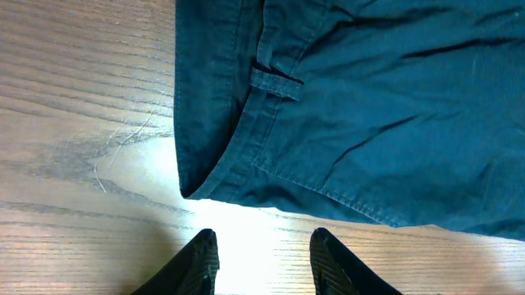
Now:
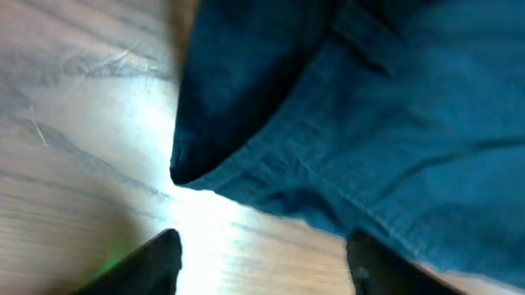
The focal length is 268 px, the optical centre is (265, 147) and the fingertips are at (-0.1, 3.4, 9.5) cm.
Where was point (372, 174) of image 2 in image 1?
[311, 165]
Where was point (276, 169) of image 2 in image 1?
[242, 175]
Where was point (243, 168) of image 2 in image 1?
[220, 178]
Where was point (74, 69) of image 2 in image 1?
[115, 143]
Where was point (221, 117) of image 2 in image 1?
[205, 151]
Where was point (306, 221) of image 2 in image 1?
[276, 207]
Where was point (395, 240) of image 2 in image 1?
[347, 208]
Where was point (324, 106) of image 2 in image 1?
[259, 130]
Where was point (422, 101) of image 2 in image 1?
[325, 112]
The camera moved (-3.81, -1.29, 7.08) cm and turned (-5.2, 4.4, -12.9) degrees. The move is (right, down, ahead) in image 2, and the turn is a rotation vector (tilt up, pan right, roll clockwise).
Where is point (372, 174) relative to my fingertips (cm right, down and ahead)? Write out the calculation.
In image 1: (311, 165)
Lens distortion: small
Without the rotation = (311, 165) rotated by (5.2, -4.4, 12.9) degrees = (288, 148)
Disparity in x = 288 - 372 = -84 px
Pixels from centre = 288 - 265 = 23 px
Depth = (focal length · move right - pixels from centre · move ahead) / disparity = (268 · (-3.81) - 23 · 7.08) / (-84) = (-1021.08 - 162.84) / (-84) = -1183.92 / (-84) = 14.1 cm
Right of the camera = (x - centre x) · depth / focal length = (372 - 265) · 14.1 / 268 = 5.6 cm
Down from the camera = (y - centre y) · depth / focal length = (174 - 147) · 14.1 / 268 = 1.4 cm
Offset = (right, down, depth) - fingertips = (5.6, 1.4, 14.1) - (-0.1, 3.4, 9.5) = (5.7, -2.0, 4.6) cm
Between the fingers? no
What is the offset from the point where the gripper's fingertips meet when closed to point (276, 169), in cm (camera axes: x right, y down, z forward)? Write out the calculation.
In image 1: (242, 175)
Lens distortion: small
Without the rotation = (242, 175) rotated by (5.2, -4.4, 12.9) degrees = (218, 143)
Disparity in x = 218 - 276 = -58 px
Pixels from centre = 218 - 265 = -47 px
Depth = (focal length · move right - pixels from centre · move ahead) / disparity = (268 · (-3.81) - (-47) · 7.08) / (-58) = (-1021.08 - (-332.76)) / (-58) = -688.32 / (-58) = 11.9 cm
Right of the camera = (x - centre x) · depth / focal length = (276 - 265) · 11.9 / 268 = 0.5 cm
Down from the camera = (y - centre y) · depth / focal length = (169 - 147) · 11.9 / 268 = 1.0 cm
Offset = (right, down, depth) - fingertips = (0.5, 1.0, 11.9) - (-0.1, 3.4, 9.5) = (0.6, -2.4, 2.4) cm
Between the fingers? no
